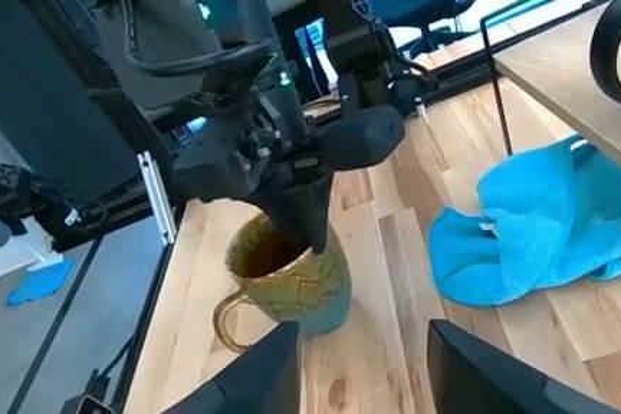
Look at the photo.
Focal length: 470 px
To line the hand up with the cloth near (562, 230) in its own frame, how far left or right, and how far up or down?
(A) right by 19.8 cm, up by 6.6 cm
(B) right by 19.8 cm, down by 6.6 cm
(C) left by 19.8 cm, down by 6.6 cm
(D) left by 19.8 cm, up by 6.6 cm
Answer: B
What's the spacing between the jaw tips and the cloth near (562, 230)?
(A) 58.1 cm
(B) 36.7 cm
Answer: B
